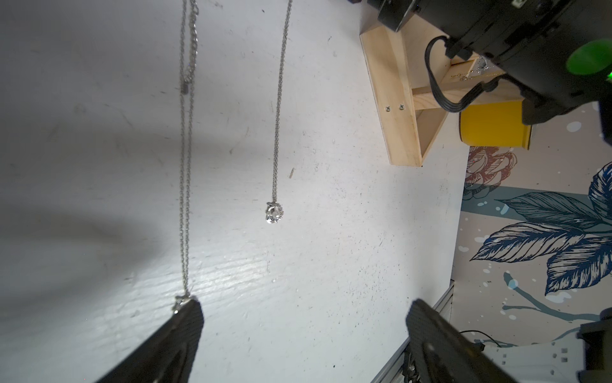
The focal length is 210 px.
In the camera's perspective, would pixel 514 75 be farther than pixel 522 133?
No

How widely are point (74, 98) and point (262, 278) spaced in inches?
5.42

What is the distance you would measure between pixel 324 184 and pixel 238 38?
0.401 ft

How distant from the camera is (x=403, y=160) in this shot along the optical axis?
274 mm

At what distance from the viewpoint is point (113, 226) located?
99mm

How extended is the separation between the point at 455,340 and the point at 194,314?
9.7 cm

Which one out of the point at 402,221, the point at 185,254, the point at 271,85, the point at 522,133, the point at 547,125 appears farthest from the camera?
the point at 547,125

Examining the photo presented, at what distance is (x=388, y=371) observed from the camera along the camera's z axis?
0.370 meters

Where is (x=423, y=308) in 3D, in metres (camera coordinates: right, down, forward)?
(0.047, 0.045, 0.086)

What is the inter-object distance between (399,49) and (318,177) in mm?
133

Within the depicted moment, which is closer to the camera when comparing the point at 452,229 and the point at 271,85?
the point at 271,85

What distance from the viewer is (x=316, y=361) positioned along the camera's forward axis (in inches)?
8.77

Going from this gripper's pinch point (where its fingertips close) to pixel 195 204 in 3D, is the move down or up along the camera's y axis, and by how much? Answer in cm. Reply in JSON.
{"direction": "up", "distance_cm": 4.1}

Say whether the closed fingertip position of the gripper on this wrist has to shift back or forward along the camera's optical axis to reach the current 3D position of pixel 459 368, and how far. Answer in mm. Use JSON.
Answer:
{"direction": "back", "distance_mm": 30}

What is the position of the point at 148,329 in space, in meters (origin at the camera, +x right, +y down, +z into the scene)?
(-0.083, 0.071, 0.114)

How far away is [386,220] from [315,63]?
212 millimetres

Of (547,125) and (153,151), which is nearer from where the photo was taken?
(153,151)

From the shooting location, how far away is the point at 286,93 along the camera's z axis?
0.516ft

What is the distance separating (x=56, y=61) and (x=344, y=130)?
18.5 centimetres

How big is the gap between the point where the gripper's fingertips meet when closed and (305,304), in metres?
0.117

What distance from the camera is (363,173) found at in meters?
0.243

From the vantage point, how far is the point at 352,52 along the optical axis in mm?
204

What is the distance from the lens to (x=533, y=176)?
1.884ft

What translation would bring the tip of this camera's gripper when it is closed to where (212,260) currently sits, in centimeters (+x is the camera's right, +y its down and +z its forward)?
(-5.7, -0.8, 3.8)

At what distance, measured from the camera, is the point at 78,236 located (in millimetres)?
92

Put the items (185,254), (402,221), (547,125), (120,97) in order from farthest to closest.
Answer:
(547,125)
(402,221)
(185,254)
(120,97)

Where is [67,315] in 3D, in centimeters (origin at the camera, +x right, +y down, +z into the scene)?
(-10.2, 5.2, 9.2)
